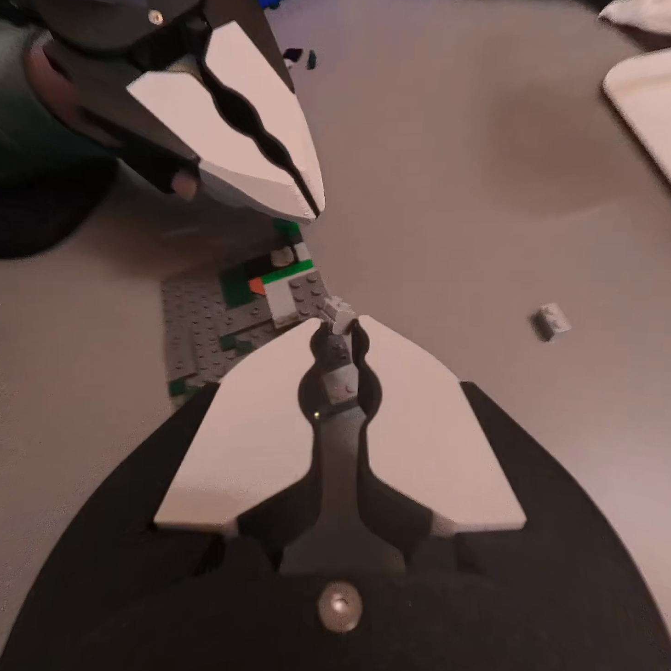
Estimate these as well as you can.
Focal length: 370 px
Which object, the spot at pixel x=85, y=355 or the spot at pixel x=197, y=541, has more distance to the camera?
spot at pixel x=85, y=355

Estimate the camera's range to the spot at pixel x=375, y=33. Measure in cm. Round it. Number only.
35

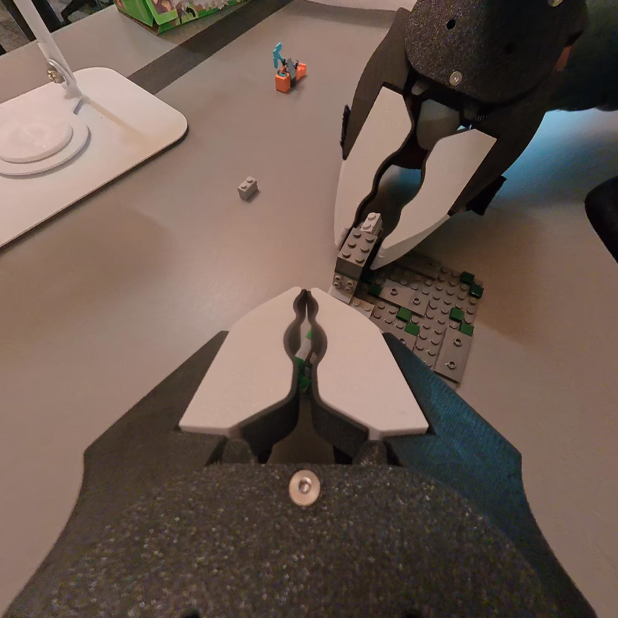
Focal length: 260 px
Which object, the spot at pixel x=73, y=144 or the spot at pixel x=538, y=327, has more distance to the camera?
spot at pixel x=73, y=144

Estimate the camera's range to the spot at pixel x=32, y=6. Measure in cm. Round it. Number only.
21

